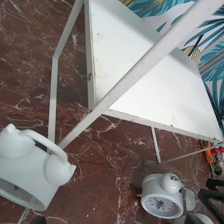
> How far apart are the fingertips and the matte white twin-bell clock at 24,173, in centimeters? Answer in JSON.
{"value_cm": 11.1}
